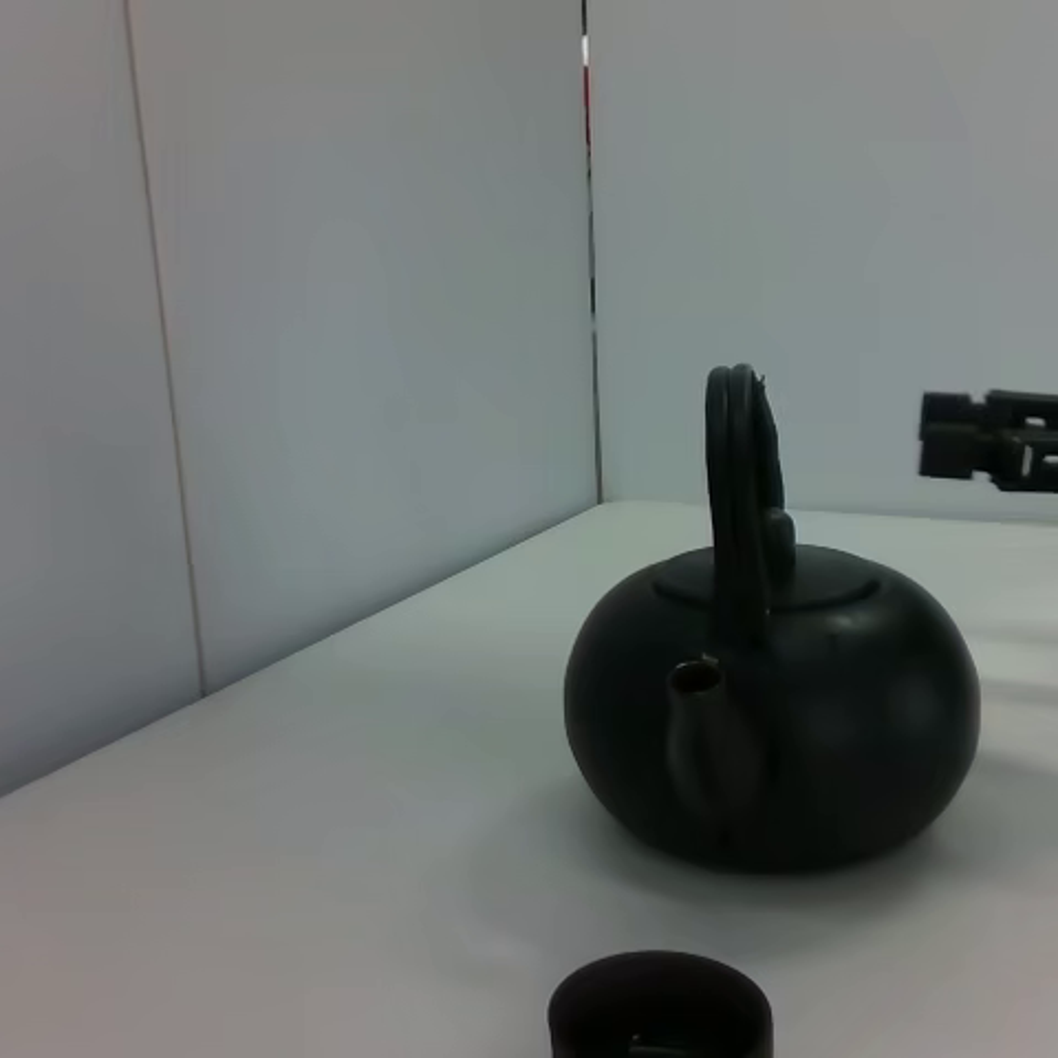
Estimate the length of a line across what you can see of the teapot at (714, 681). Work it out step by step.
Actual span: about 11.9 cm
Edge pixels: (588, 783), (869, 559)
Apparent span = sqrt((869 - 588)^2 + (783 - 559)^2) = 359 px
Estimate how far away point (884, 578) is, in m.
0.437
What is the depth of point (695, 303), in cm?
90.7
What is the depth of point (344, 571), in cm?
73.0
